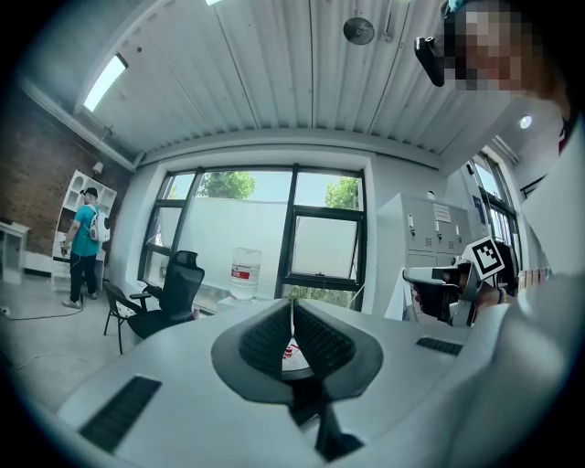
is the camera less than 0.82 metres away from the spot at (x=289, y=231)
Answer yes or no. No.
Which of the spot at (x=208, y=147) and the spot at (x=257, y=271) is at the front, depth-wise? The spot at (x=257, y=271).
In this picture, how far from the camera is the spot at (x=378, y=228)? 1.38 metres.
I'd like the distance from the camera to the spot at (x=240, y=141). 1.79 metres.
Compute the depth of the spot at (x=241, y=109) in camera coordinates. 1.45 metres.
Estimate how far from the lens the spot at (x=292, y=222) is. 1.83 metres.
